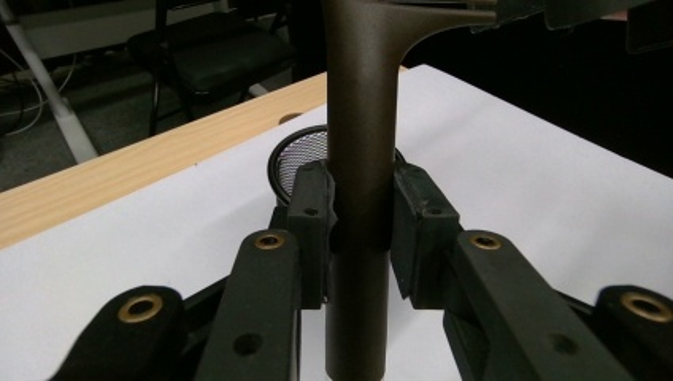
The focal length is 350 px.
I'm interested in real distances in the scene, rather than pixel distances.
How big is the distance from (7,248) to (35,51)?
4.310 ft

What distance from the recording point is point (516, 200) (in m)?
0.350

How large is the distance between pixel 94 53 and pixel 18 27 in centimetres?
62.4

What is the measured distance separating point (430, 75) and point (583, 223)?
0.297m

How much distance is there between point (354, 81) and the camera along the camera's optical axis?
7.8 centimetres

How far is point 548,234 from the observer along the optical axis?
0.323m

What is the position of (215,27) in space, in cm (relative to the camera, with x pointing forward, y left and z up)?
(110.3, 39.1, 52.5)

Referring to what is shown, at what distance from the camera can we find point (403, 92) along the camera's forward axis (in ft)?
1.582

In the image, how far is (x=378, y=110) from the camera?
0.260 ft

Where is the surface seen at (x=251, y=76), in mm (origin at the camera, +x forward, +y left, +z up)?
(1011, 250, 335)

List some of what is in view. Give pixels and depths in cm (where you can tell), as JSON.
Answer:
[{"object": "spatula", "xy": [361, 119], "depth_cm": 7.9}, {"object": "black mesh cup", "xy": [297, 156]}]

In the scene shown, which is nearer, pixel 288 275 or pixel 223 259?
pixel 288 275

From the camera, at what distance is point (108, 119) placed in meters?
1.425

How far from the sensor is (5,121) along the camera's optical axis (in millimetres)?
1353

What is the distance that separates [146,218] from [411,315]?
0.782 feet

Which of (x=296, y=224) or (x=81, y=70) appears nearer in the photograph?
(x=296, y=224)

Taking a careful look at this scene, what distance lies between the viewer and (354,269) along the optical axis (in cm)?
9.2

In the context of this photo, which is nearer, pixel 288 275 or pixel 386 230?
pixel 288 275
